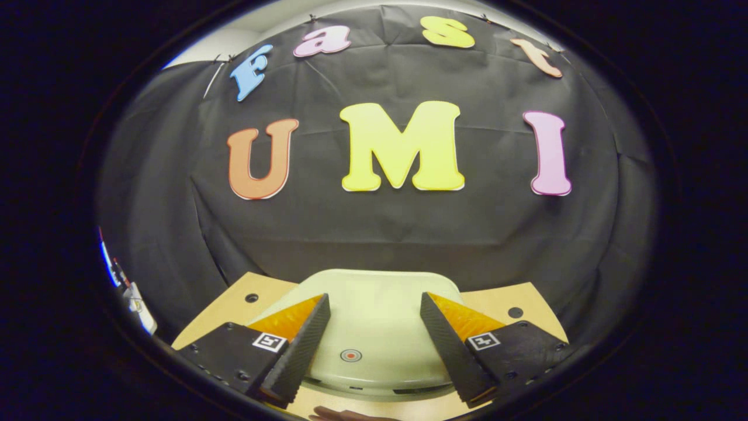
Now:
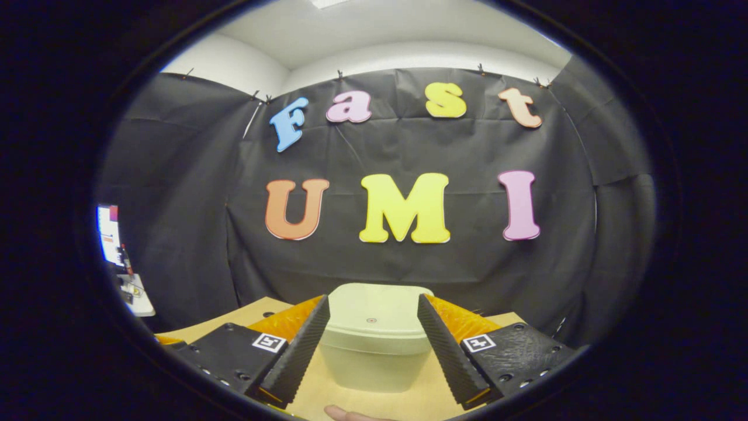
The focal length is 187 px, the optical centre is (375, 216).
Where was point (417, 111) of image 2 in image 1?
[411, 38]
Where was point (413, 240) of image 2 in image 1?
[415, 187]
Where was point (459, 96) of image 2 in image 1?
[464, 30]
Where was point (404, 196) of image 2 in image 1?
[400, 128]
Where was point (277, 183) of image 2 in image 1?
[238, 135]
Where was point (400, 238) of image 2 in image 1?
[397, 184]
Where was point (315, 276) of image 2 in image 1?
[294, 242]
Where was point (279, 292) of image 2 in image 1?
[259, 264]
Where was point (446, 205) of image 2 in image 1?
[458, 141]
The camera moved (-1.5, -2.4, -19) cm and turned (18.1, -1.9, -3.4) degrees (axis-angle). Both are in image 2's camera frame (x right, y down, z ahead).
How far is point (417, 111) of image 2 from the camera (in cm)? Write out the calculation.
In image 1: (411, 38)
Lens distortion: too large to triangulate
Depth by eye ≈ 69.9 cm
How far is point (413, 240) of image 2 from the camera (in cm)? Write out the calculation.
In image 1: (415, 187)
Lens distortion: small
Without the rotation = (415, 187) rotated by (-18.1, 1.9, 3.4) degrees = (422, 249)
Shift in x = 422 - 413 = 9 px, too small to triangulate
Depth by eye ≈ 69.9 cm
